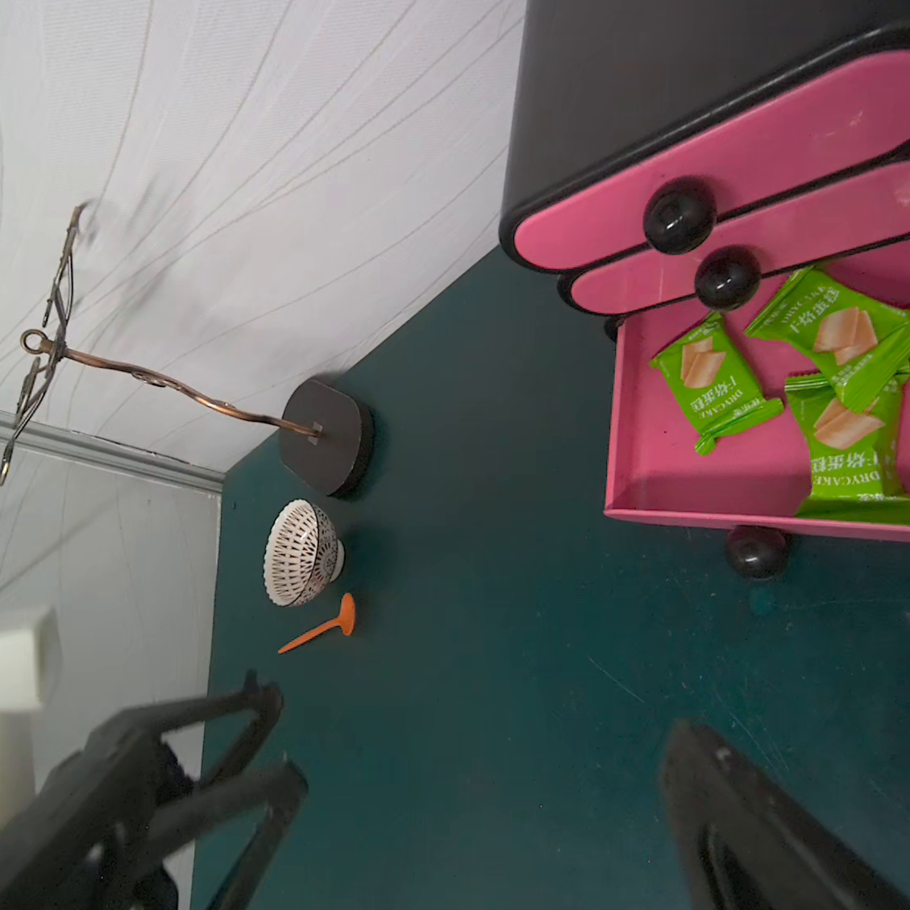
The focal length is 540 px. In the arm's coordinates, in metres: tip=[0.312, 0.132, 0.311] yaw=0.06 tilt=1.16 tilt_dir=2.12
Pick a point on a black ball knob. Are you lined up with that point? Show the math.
Black ball knob: at (679, 214)
Where the gripper would land, going straight down: (832, 764)
Error right in the picture ≈ 0.038 m (measured parallel to the ground, though from here the point appears left of the landing spot)
Error up in the picture ≈ 0.205 m
Picture right, in the arm's axes = (cos(yaw), sin(yaw)) = (cos(0.06), sin(0.06)) = (0.998, 0.060)
Picture up, in the arm's axes = (-sin(yaw), cos(yaw)) = (-0.060, 0.998)
Move = error right × picture right + error up × picture up = 0.038 × (0.998, 0.060) + 0.205 × (-0.060, 0.998) = (0.026, 0.207) m
New position = tip + move = (0.312, 0.132) + (0.026, 0.207) = (0.338, 0.339) m
Length of the move = √(0.026² + 0.207²) = 0.209 m
Lined up (within 0.02 m)? 0.209 ≥ 0.02, so no
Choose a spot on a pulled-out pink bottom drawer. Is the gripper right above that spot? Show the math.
Pulled-out pink bottom drawer: at (749, 483)
Where the gripper would land, going straight down: (832, 764)
Error right in the picture ≈ 0.002 m
Error up in the picture ≈ 0.144 m
Picture right, in the arm's axes = (cos(yaw), sin(yaw)) = (cos(0.06), sin(0.06)) = (0.998, 0.060)
Picture up, in the arm's axes = (-sin(yaw), cos(yaw)) = (-0.060, 0.998)
Move = error right × picture right + error up × picture up = 0.002 × (0.998, 0.060) + 0.144 × (-0.060, 0.998) = (-0.007, 0.144) m
New position = tip + move = (0.312, 0.132) + (-0.007, 0.144) = (0.305, 0.276) m
Length of the move = √((-0.007)² + 0.144²) = 0.144 m
Lined up (within 0.02 m)? 0.144 ≥ 0.02, so no
